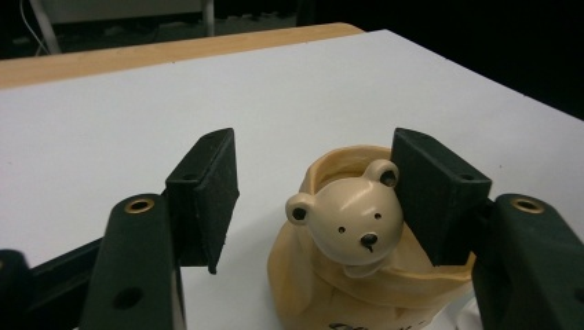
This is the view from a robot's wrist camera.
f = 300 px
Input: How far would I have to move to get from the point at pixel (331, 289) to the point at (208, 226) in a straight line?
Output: 6.0 cm
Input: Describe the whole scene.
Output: A dark gripper is reaching toward a tan, sack-shaped ceramic container with a bear figure on its front. The container sits on a white tabletop, and there is a wooden edge and a dark area in the background.
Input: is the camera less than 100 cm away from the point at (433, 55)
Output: yep
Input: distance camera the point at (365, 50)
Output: 45.5 cm
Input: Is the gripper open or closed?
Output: It is open.
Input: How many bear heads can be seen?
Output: Just one.
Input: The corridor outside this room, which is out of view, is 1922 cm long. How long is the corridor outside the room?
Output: The corridor is 1922 cm long.
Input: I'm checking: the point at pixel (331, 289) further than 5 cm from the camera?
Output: yep
